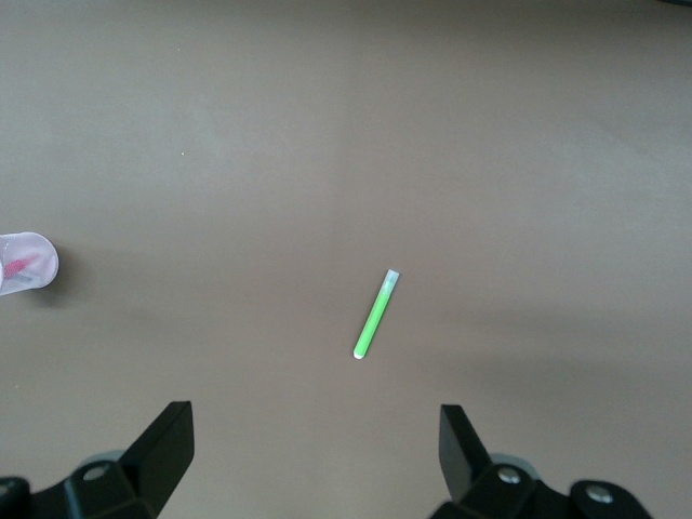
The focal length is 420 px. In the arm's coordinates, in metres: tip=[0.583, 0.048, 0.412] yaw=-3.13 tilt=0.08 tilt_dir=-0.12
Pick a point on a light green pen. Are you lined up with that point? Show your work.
Light green pen: at (390, 280)
Where the gripper would land: (360, 272)
Offset right in the picture ~ 0.041 m
Offset up in the picture ~ -0.010 m
Picture right, in the arm's axes = (cos(yaw), sin(yaw)) = (cos(-3.13), sin(-3.13)) = (-1.000, -0.012)
Picture up, in the arm's axes = (-sin(yaw), cos(yaw)) = (0.012, -1.000)
Move = offset right * picture right + offset up * picture up = 0.041 * (-1.000, -0.012) + (-0.010) * (0.012, -1.000) = (-0.041, 0.010) m
New position = tip + move = (0.583, 0.048) + (-0.041, 0.010) = (0.542, 0.058) m
Length of the move = sqrt((-0.041)**2 + 0.010**2) = 0.042 m
Lined up (within 0.02 m)? 0.042 >= 0.02, so no
